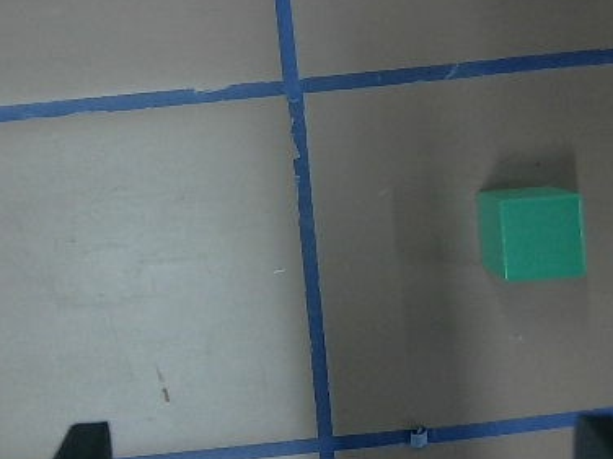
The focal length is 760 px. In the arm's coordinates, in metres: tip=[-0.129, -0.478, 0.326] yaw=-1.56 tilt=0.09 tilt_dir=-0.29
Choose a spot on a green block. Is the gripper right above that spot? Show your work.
Green block: at (532, 233)
Going straight down, the gripper lands at: (288, 239)
Offset right in the image ~ 0.141 m
Offset up in the image ~ 0.006 m
Image right, in the arm's axes = (cos(yaw), sin(yaw)) = (cos(-1.56), sin(-1.56)) = (0.011, -1.000)
Image up, in the arm's axes = (-sin(yaw), cos(yaw)) = (1.000, 0.011)
Move = offset right * image right + offset up * image up = 0.141 * (0.011, -1.000) + 0.006 * (1.000, 0.011) = (0.008, -0.141) m
New position = tip + move = (-0.129, -0.478) + (0.008, -0.141) = (-0.121, -0.619) m
Distance to move = sqrt(0.008**2 + (-0.141)**2) = 0.141 m
Lined up (within 0.02 m)? 0.141 >= 0.02, so no
